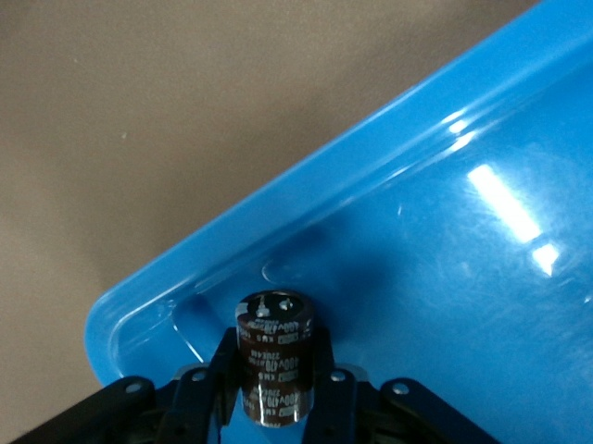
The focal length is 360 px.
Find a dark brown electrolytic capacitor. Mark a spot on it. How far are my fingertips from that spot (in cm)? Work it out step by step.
Where the fingertips would meet: at (276, 361), depth ≈ 16.4 cm
Dark brown electrolytic capacitor: at (275, 371), depth ≈ 13.2 cm
Ahead = object depth − fingertip depth = 13.2 − 16.4 = -3.2 cm
Right of the fingertips ≈ 0.2 cm
Down from the fingertips ≈ -0.9 cm
Distance = √(ahead² + right² + down²) = √((-3.2)² + 0.2² + (-0.9)²) = 3.3 cm
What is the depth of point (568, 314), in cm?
13.1
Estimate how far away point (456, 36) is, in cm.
11.2
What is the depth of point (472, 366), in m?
0.146
